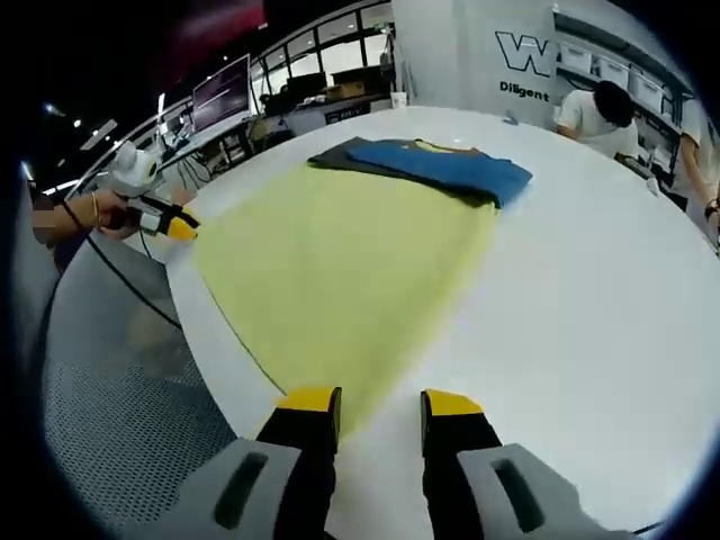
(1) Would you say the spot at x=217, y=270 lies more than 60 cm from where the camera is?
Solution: nope
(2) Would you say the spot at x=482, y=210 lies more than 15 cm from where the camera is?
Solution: yep
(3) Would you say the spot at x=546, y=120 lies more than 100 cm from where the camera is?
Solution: yep
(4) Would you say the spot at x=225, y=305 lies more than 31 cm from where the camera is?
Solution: nope
